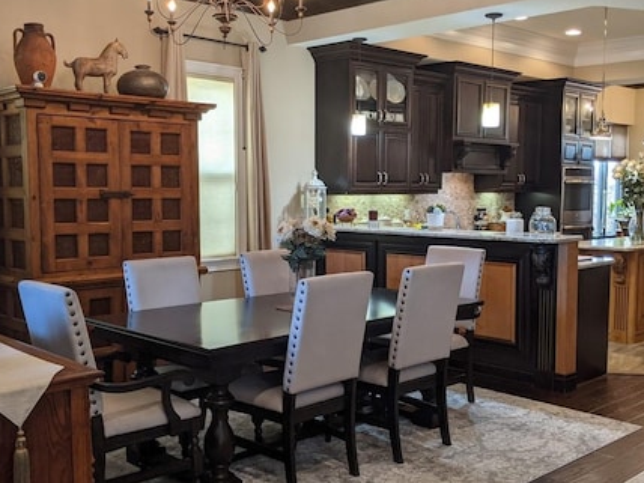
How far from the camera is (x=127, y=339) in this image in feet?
11.9

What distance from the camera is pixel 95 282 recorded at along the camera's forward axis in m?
4.80

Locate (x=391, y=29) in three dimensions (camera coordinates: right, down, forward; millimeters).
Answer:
(571, -1726, 6036)

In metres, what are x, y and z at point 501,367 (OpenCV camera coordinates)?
(1.38, 0.97, 5.62)

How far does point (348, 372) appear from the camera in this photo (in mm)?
3646

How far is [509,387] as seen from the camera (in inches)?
213

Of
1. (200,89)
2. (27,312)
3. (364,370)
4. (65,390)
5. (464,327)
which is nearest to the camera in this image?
(65,390)

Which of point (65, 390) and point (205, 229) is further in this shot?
point (205, 229)

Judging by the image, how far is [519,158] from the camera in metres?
9.09

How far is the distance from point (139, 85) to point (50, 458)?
3271 mm

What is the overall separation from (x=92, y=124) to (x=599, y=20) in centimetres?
570

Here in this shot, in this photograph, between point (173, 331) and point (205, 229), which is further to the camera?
point (205, 229)

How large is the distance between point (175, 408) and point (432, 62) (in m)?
5.62

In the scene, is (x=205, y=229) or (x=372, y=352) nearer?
(x=372, y=352)

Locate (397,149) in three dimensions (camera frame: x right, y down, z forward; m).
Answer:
(0.76, -0.92, 7.42)

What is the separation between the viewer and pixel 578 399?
507 cm

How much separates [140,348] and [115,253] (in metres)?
1.55

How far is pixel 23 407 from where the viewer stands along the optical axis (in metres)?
2.25

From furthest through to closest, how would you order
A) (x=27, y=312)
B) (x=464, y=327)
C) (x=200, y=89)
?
1. (x=200, y=89)
2. (x=464, y=327)
3. (x=27, y=312)

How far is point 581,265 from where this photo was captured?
5.48 meters

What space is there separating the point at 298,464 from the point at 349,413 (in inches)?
17.3

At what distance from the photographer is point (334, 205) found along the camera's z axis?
7.34m

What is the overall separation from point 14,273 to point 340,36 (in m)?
3.35
